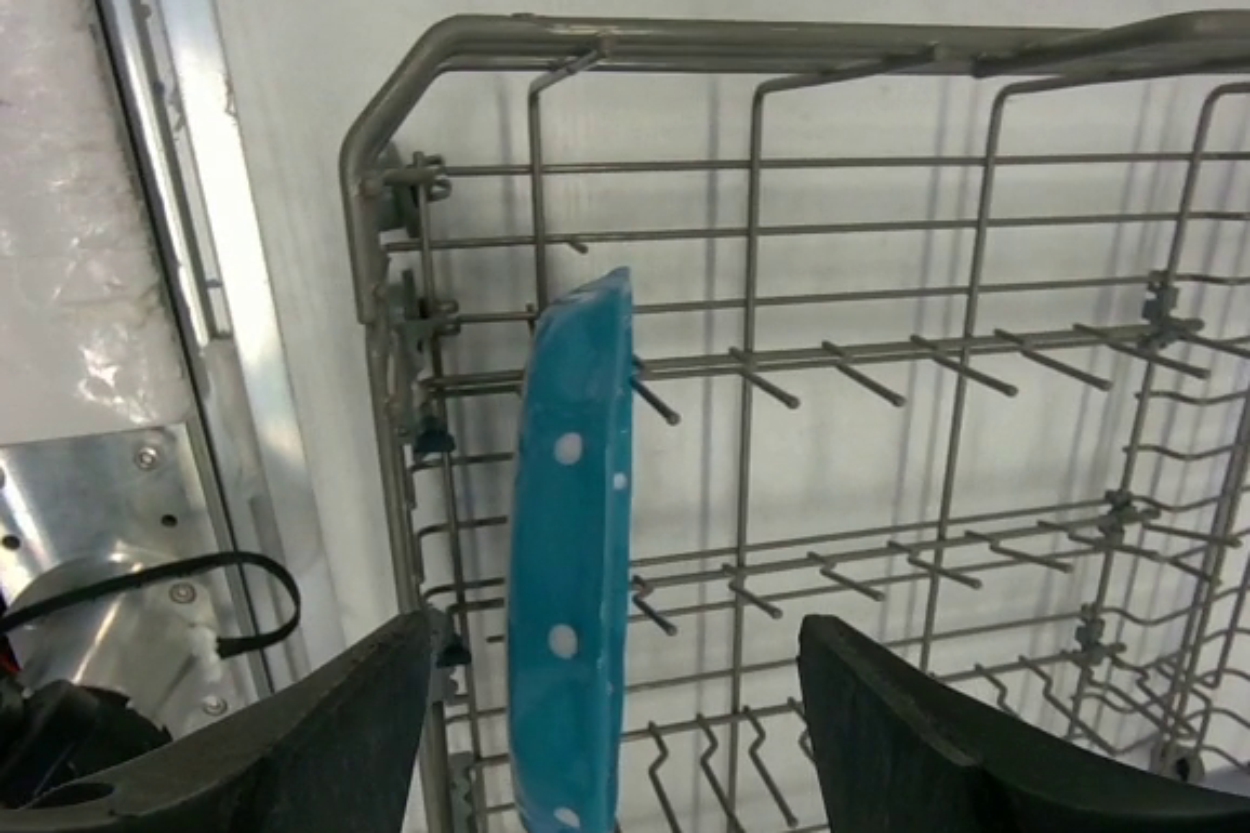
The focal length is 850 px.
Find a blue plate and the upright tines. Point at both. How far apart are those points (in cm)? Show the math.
Blue plate: at (572, 565), depth ≈ 20.2 cm
Upright tines: at (660, 397), depth ≈ 39.5 cm
Offset in the image plane ≈ 7.0 cm
Depth offset = 39.5 - 20.2 = 19.3 cm
Straight-line distance = √(offset in the image plane² + depth offset²) = √(7.0² + 19.3²) = 20.5 cm
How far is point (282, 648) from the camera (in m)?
0.396
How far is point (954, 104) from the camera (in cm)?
37.8
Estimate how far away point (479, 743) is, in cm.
41.4
